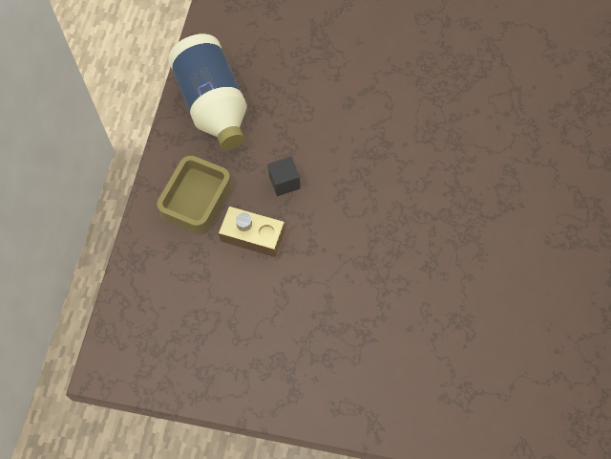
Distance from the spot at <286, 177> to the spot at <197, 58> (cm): 18.3 centimetres
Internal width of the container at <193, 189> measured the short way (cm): 5.2 centimetres
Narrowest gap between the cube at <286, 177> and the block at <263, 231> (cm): 3.9 centimetres
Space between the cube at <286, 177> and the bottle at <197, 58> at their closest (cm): 4.3 centimetres
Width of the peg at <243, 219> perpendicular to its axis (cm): 1.8 centimetres
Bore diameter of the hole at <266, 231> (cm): 1.8 centimetres
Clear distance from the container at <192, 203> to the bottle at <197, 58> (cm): 2.2 centimetres
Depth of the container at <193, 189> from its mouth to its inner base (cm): 2.1 centimetres
